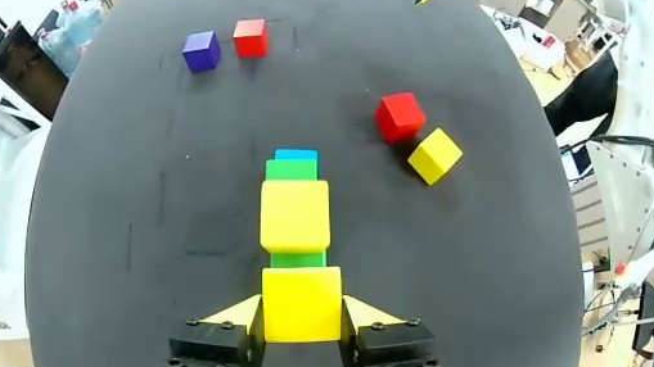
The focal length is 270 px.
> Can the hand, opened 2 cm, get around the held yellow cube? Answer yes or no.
No.
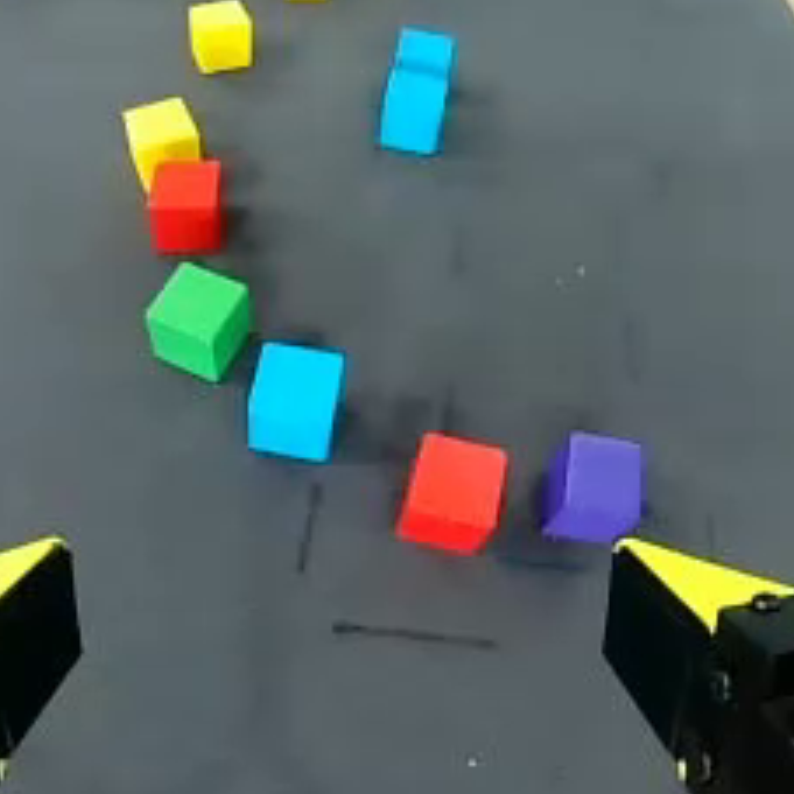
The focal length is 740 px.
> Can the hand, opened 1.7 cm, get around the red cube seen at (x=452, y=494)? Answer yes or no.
No.
